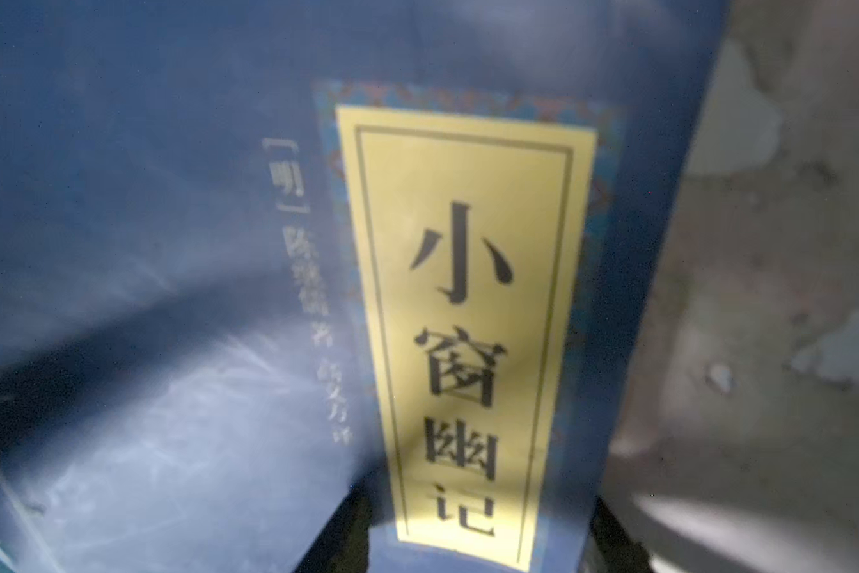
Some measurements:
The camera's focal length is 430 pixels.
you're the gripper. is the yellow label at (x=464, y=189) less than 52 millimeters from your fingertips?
No.

